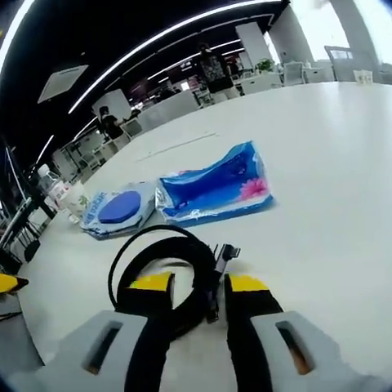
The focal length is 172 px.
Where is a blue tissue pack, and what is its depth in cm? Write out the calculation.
Position in the image: (214, 186)
Opposite edges: (162, 214), (264, 170)
Size in the image = √((264 − 162)² + (214 − 170)²) = 111 px
Actual size ≈ 13.4 cm
Depth = focal length × actual size ÷ size in the image = 172 × 13.4 ÷ 111 = 20.8 cm
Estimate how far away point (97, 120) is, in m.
4.23
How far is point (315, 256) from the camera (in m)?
0.10
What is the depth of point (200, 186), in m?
0.21
